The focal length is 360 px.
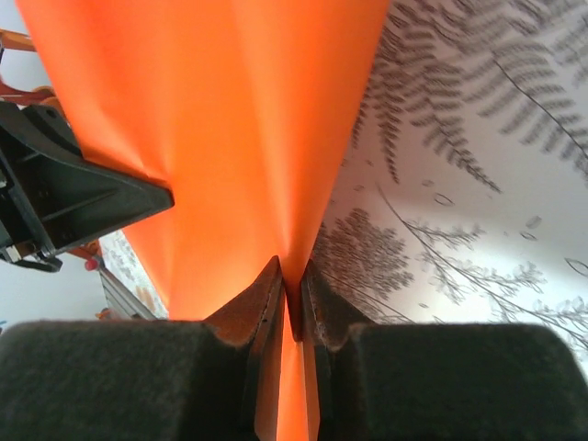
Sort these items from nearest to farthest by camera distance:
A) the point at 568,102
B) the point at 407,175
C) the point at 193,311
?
1. the point at 568,102
2. the point at 407,175
3. the point at 193,311

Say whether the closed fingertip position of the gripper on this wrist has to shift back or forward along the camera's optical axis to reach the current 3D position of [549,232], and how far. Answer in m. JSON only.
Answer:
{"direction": "back", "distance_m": 0.025}

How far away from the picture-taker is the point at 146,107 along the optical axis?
0.211 meters

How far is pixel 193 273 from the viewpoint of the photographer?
0.795 feet

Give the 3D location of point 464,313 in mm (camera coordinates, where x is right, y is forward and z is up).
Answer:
(74, 157, -41)

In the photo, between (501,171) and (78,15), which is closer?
(501,171)

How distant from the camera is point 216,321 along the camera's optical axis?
0.082 m

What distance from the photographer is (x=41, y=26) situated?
21.0 cm

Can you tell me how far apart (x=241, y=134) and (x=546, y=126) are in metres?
0.122

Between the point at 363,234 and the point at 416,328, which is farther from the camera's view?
the point at 363,234

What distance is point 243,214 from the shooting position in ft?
0.629

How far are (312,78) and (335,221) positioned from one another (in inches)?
3.52

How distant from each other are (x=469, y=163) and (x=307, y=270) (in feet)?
0.249

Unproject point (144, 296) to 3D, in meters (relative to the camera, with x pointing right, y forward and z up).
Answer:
(-0.228, 0.543, -0.116)

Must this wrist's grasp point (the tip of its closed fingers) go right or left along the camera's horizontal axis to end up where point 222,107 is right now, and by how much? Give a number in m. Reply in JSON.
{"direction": "left", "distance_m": 0.034}

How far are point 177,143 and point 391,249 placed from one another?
0.435 ft

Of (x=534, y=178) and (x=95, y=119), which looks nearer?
(x=534, y=178)

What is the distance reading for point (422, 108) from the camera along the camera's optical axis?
0.483 ft

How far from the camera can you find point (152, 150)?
0.722 feet

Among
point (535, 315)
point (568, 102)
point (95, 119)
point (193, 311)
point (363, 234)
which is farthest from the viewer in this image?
point (193, 311)

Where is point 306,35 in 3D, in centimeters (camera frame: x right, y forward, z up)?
(0.4, 12.7, 6.5)

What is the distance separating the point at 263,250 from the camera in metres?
0.188

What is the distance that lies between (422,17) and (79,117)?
0.203 m

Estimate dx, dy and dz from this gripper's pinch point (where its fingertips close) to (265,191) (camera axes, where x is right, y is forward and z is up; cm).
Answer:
(-1.2, 2.0, 3.2)

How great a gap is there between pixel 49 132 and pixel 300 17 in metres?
0.215

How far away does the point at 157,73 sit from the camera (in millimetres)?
197

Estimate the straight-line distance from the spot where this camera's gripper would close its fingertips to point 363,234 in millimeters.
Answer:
55
